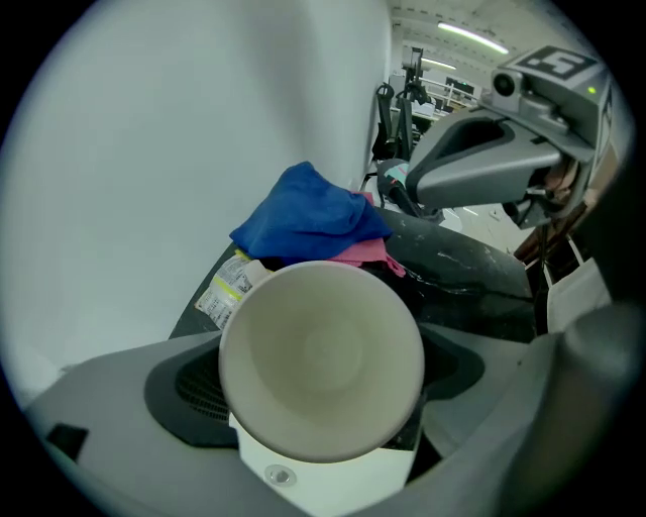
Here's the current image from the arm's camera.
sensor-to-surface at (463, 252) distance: 175 mm.
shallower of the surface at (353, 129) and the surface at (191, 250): The surface at (191, 250).
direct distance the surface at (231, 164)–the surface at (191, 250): 137 mm.
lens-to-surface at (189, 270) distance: 165 mm.
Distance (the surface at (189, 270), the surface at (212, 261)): 38 mm.
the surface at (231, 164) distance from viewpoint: 185 mm.
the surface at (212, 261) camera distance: 198 mm.
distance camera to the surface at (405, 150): 874 mm.
